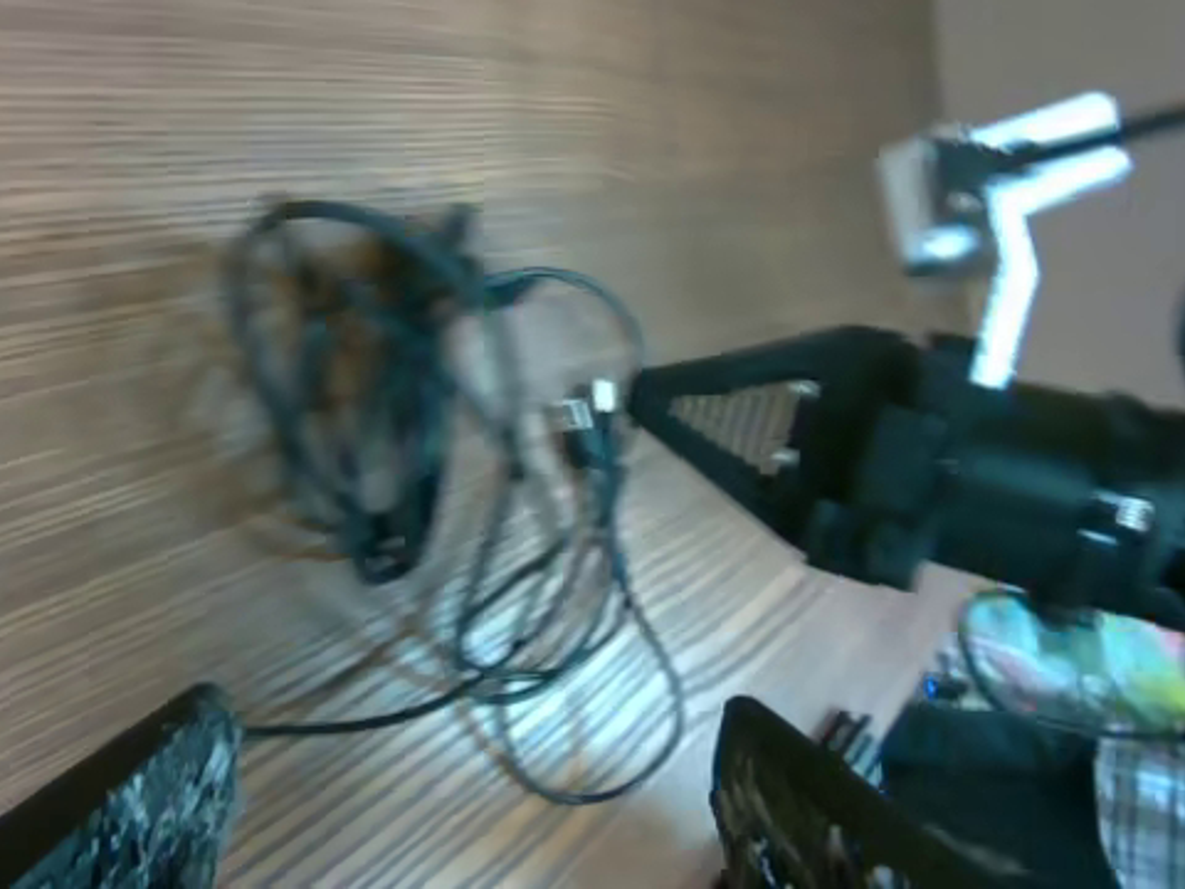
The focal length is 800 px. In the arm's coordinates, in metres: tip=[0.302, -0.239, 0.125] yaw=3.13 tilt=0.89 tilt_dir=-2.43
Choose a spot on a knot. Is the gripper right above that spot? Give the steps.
Knot: at (359, 393)
Where the gripper would land: (92, 613)
Error right in the image ≈ 0.077 m
Error up in the image ≈ 0.064 m
Image right, in the arm's axes = (cos(yaw), sin(yaw)) = (cos(3.13), sin(3.13)) = (-1.000, 0.012)
Image up, in the arm's axes = (-sin(yaw), cos(yaw)) = (-0.012, -1.000)
Move = error right × image right + error up × image up = 0.077 × (-1.000, 0.012) + 0.064 × (-0.012, -1.000) = (-0.078, -0.063) m
New position = tip + move = (0.302, -0.239) + (-0.078, -0.063) = (0.224, -0.302) m
Distance to move = √((-0.078)² + (-0.063)²) = 0.100 m
Lined up (within 0.02 m)? 0.100 ≥ 0.02, so no
